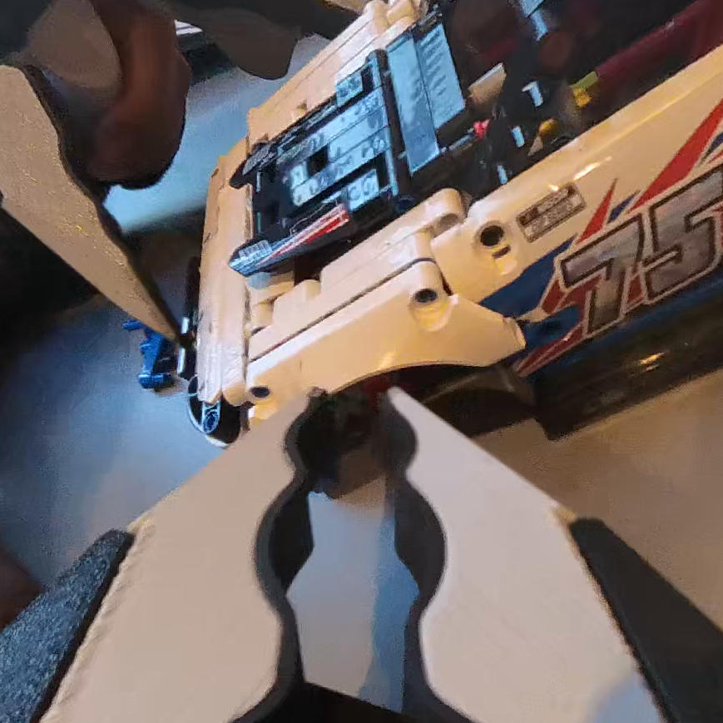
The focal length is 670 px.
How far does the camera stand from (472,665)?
0.232 feet

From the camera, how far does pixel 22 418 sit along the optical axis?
0.37 m

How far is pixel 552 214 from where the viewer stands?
13.2 cm

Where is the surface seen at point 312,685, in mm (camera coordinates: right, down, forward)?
(-14, 90, 174)

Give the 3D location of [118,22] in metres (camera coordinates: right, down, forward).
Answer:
(-0.085, -0.115, 0.255)

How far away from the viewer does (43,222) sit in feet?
0.68

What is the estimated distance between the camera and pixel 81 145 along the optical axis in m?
0.27

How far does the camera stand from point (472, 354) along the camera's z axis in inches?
5.63

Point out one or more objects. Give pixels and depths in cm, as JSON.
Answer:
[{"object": "car", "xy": [512, 219], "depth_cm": 13.4}]

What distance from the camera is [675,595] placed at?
0.267 ft

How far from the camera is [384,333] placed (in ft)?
0.48
